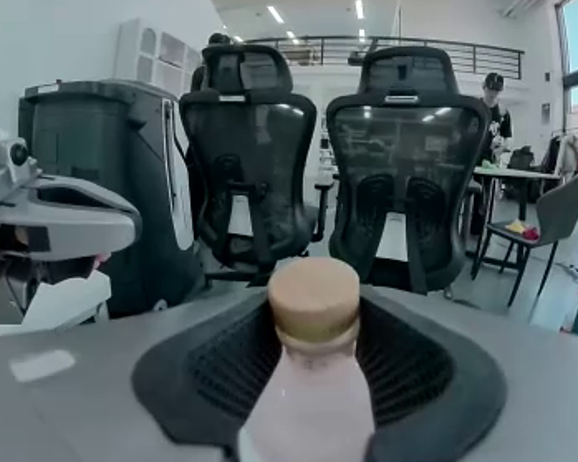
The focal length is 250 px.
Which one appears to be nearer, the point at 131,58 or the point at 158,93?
the point at 158,93

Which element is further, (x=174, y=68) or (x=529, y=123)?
(x=529, y=123)

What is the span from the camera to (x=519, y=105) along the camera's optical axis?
3845 mm

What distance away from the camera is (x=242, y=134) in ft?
2.70

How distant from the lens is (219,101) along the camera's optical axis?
2.386 feet

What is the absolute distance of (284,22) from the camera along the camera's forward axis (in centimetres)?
434.7

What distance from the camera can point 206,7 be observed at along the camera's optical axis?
2.42m

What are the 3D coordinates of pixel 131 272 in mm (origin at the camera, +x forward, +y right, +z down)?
(934, -608, 184)

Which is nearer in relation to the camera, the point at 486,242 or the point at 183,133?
the point at 183,133

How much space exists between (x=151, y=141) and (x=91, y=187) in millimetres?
886

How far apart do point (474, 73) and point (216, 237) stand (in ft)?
20.09

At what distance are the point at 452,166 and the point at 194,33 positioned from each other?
3.35 m

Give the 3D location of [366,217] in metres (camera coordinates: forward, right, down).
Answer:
(0.881, 0.280, -0.041)

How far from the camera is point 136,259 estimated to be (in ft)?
3.07

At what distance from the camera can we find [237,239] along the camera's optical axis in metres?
1.00

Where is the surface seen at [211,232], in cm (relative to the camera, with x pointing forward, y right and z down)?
(104.8, -32.3, 1.3)

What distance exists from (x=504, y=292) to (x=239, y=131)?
1.82 meters

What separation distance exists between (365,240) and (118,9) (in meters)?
2.71

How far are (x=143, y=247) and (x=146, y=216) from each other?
0.13 metres

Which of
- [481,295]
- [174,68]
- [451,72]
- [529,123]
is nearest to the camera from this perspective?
[451,72]

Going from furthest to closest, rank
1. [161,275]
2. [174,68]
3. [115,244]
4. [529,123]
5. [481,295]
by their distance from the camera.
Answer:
[529,123], [174,68], [481,295], [161,275], [115,244]

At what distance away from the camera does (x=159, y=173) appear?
1.01 m

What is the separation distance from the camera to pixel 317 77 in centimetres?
459.8
